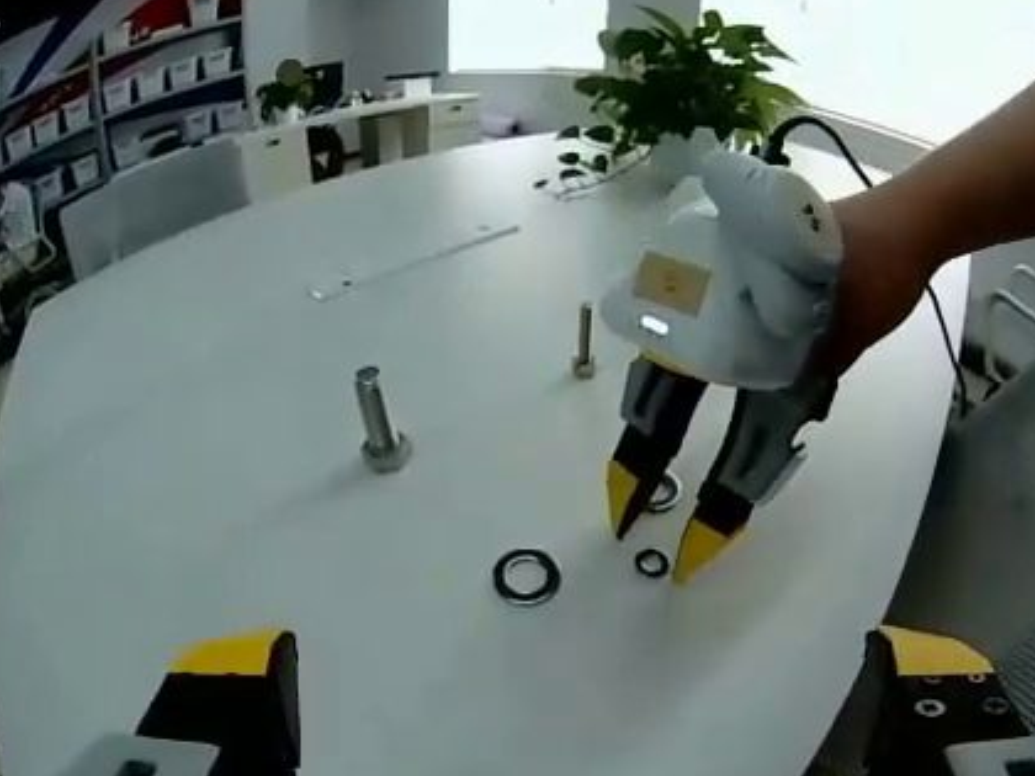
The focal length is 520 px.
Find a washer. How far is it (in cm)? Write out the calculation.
Location: (540, 560)
Edge pixels: (494, 577), (560, 577)
Size in the image = 560 - 494 = 66 px
Physical size ~ 3.4 cm
Depth = focal length * physical size / size in the image = 520 * 3.4 / 66 = 26.8 cm
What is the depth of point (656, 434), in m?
0.25
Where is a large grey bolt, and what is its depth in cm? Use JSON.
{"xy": [385, 449], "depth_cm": 31.5}
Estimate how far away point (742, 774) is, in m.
0.18
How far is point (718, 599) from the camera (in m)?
0.25
